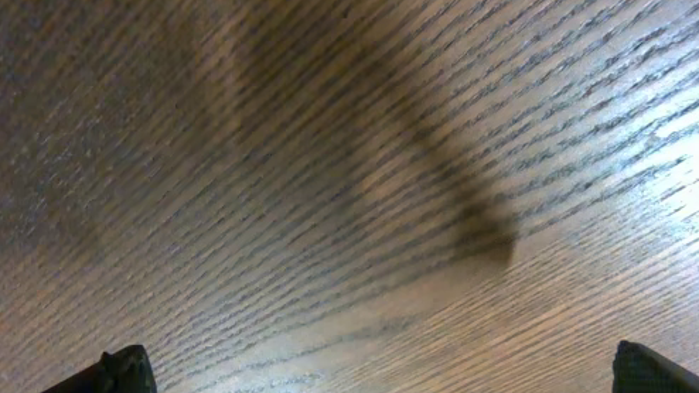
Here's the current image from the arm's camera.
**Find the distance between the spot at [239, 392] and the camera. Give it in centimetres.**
14.8

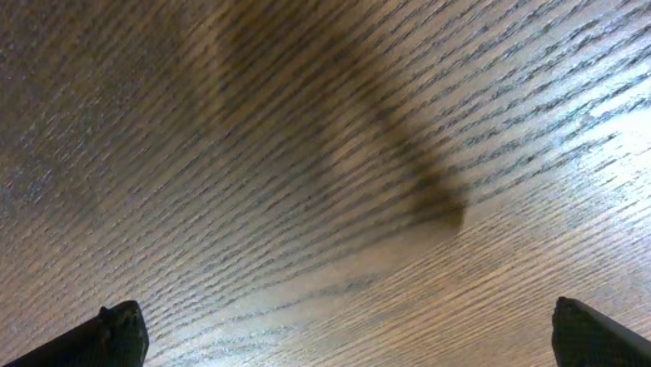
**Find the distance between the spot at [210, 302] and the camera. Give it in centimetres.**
13.9

